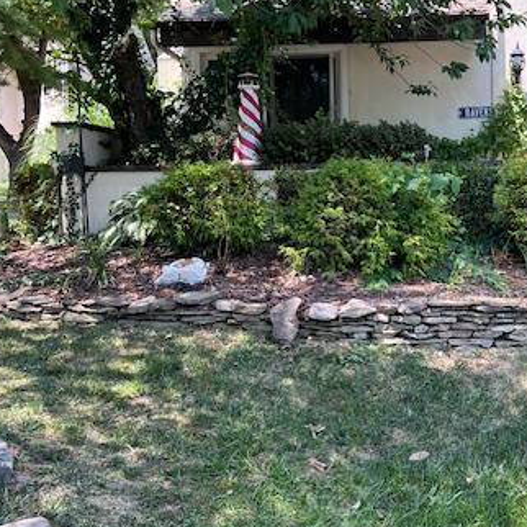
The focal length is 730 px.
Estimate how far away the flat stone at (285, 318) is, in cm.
540.6
